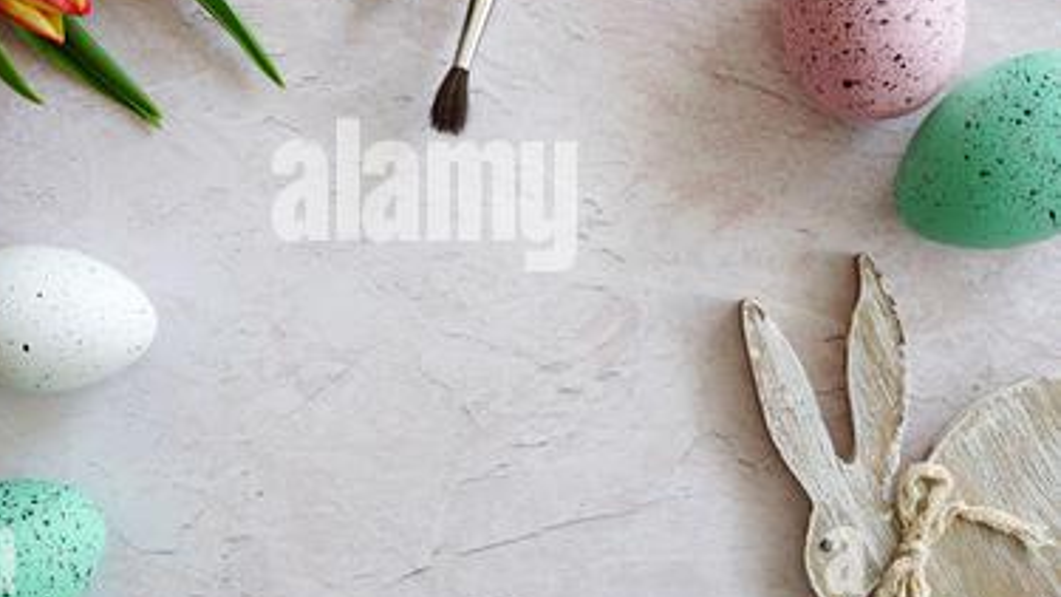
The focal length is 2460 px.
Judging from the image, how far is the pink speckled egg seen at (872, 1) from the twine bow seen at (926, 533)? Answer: roughly 133 mm
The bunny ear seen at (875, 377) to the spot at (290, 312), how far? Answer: Roughly 150 mm.
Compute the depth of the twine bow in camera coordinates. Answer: The twine bow sits about 612 mm away.
